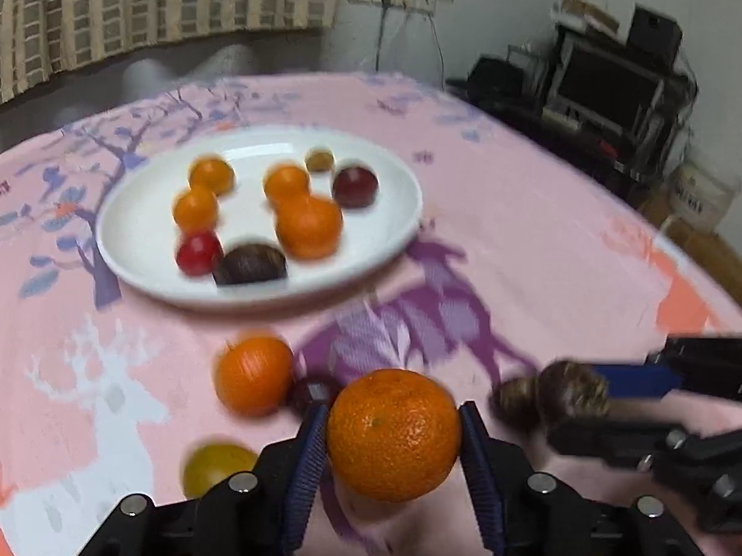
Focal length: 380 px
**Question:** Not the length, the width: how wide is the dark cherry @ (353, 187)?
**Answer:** My estimate is 1.5 in.

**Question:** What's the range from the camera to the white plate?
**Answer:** I'd estimate 9.4 in.

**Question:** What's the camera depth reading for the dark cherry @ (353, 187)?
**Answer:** Looks like 11.1 in.

